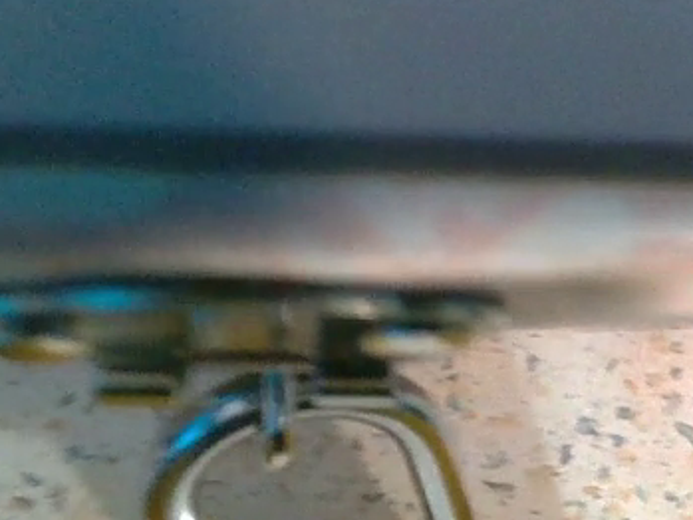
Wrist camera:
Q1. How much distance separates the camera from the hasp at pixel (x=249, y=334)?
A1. Close to 52 mm.

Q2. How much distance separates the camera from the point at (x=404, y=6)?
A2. Close to 50 mm.

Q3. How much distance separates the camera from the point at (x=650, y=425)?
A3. Close to 107 mm.

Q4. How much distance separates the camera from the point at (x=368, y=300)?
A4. Close to 48 mm.

